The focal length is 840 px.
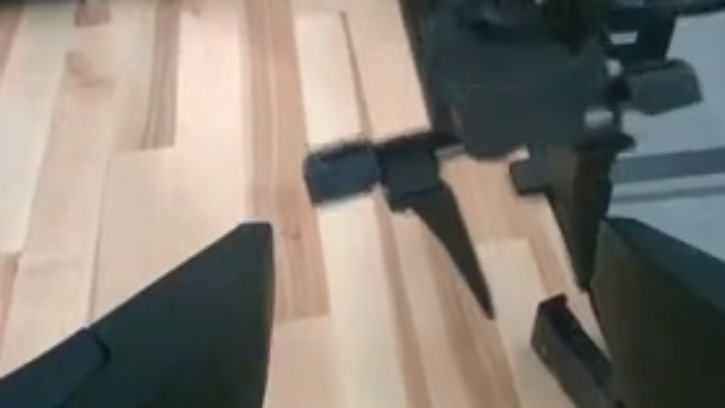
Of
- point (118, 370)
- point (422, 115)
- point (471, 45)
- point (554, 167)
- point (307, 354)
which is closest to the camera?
point (118, 370)

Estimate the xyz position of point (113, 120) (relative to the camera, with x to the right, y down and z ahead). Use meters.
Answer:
(-0.180, -0.061, 0.605)

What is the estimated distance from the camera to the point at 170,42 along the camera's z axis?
67.2 cm

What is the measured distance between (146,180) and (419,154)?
24.3 centimetres

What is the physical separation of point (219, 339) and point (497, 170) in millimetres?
494

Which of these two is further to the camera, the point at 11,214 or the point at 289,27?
the point at 289,27

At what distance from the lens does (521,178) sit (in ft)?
1.793

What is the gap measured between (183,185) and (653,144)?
4.884ft

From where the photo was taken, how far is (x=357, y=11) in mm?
697

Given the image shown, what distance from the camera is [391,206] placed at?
0.389 metres

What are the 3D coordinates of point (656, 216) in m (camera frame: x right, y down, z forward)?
(0.585, 0.023, 1.685)

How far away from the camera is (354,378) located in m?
0.453

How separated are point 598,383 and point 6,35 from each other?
536 millimetres

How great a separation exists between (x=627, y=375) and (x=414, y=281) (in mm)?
398

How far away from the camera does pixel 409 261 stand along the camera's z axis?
50.7 centimetres

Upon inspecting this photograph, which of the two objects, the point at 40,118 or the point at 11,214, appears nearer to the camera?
the point at 11,214

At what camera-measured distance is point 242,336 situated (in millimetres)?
88

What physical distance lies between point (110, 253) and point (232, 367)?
45.5 cm

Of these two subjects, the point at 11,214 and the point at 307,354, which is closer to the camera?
the point at 307,354

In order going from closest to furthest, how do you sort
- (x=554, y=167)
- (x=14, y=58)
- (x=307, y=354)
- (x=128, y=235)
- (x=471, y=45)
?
(x=471, y=45)
(x=554, y=167)
(x=307, y=354)
(x=128, y=235)
(x=14, y=58)

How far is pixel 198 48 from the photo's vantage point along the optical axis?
665mm

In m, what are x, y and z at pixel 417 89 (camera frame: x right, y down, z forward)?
(0.040, -0.086, 0.620)

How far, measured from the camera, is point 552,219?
0.527 m
